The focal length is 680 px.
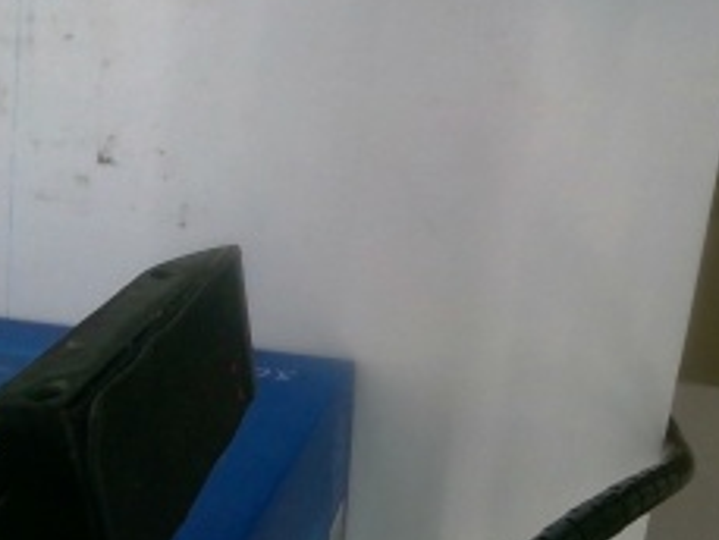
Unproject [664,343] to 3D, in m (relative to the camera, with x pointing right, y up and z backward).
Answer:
(0.129, -0.032, -0.274)

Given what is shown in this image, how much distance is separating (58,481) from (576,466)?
0.27 m

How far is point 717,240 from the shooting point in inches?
15.33

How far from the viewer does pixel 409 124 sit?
27.7cm

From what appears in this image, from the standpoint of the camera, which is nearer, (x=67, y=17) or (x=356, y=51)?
(x=356, y=51)

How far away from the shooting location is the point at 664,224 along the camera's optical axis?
26.4 centimetres

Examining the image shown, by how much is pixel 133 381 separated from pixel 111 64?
0.846ft

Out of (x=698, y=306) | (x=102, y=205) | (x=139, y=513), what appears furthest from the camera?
(x=698, y=306)

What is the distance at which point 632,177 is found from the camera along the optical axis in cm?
26.3

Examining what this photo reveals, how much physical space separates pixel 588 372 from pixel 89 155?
0.758 ft

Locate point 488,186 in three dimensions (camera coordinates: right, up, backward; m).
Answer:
(0.054, 0.034, -0.276)

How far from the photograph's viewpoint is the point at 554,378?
0.29 m

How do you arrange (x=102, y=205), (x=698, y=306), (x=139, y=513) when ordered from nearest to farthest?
(x=139, y=513)
(x=102, y=205)
(x=698, y=306)

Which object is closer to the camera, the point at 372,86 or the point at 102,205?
the point at 372,86

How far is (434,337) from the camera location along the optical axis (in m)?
0.29

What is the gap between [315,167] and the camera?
0.29 meters

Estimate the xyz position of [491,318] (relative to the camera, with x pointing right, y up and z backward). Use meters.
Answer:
(0.057, -0.021, -0.287)

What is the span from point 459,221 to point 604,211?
6.0cm

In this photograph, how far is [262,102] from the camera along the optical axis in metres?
0.29

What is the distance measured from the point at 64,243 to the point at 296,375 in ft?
0.39

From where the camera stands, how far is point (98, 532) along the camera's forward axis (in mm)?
68

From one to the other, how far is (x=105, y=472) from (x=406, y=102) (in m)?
0.23
